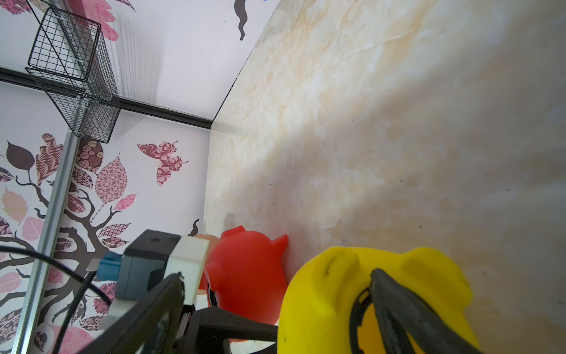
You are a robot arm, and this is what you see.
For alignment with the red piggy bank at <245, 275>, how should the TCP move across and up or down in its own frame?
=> It's 0.035 meters to the left and 0.108 meters down in the gripper's frame.
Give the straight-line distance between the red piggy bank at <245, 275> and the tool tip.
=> Something like 0.142 meters.
